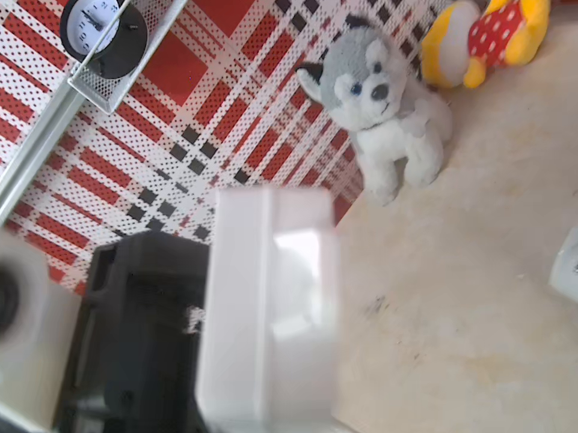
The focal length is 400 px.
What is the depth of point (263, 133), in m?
0.661
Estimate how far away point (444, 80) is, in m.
0.630
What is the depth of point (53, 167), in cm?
56.5
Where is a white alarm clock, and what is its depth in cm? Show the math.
Position in the image: (89, 31)
Edge pixels: (66, 3), (142, 55)
Size in the image = √((142 − 66)² + (55 − 3)²) = 92 px
Physical size ≈ 10.0 cm
Depth = focal length × physical size ÷ size in the image = 400 × 10.0 ÷ 92 = 43.5 cm
